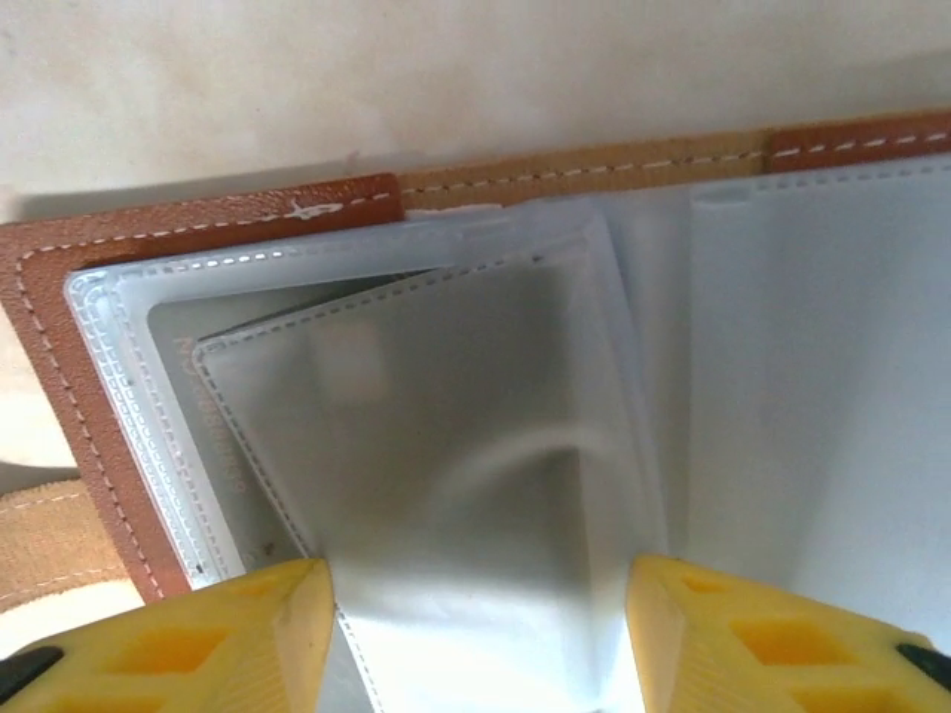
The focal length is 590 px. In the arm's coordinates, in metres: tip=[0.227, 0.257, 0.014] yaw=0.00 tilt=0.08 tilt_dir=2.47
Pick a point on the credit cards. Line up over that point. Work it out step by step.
Credit cards: pixel (446, 461)
Going straight down, the gripper lands at: (479, 581)
Gap right in the picture ≈ -0.005 m
Gap up in the picture ≈ 0.021 m
Picture right, in the arm's axes = (cos(yaw), sin(yaw)) = (cos(0.00), sin(0.00)) = (1.000, 0.000)
Picture up, in the arm's axes = (-sin(yaw), cos(yaw)) = (0.000, 1.000)
Move = gap right * picture right + gap up * picture up = -0.005 * (1.000, 0.000) + 0.021 * (0.000, 1.000) = (-0.005, 0.021) m
Goal = tip + move = (0.227, 0.257) + (-0.005, 0.021) = (0.222, 0.278) m
Length of the move = sqrt((-0.005)^2 + 0.021^2) = 0.022 m
Lined up to begin with (within 0.02 m)? 0.022 >= 0.02, so no
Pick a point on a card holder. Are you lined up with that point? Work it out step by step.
Card holder: pixel (60, 342)
Going straight down, the gripper lands at: (479, 581)
Gap right in the picture ≈ -0.060 m
Gap up in the picture ≈ 0.039 m
Picture right, in the arm's axes = (cos(yaw), sin(yaw)) = (cos(0.00), sin(0.00)) = (1.000, 0.000)
Picture up, in the arm's axes = (-sin(yaw), cos(yaw)) = (0.000, 1.000)
Move = gap right * picture right + gap up * picture up = -0.060 * (1.000, 0.000) + 0.039 * (0.000, 1.000) = (-0.060, 0.039) m
Goal = tip + move = (0.227, 0.257) + (-0.060, 0.039) = (0.167, 0.296) m
Length of the move = sqrt((-0.060)^2 + 0.039^2) = 0.072 m
Lined up (within 0.02 m)? 0.072 >= 0.02, so no
